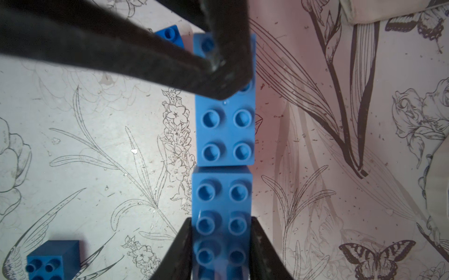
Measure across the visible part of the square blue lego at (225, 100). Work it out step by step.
Physical size ~ 3.0 cm
Edge pixels: (195, 100), (255, 100)
Apparent size = 255 - 195 = 60 px
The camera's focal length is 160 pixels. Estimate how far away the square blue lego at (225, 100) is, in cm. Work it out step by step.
Distance = focal length * physical size / apparent size = 160 * 3.0 / 60 = 8.0 cm
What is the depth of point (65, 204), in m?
0.161
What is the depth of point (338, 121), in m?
0.165
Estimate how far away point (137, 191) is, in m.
0.163
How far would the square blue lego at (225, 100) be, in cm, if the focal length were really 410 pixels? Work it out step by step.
Distance = focal length * physical size / apparent size = 410 * 3.0 / 60 = 20.5 cm
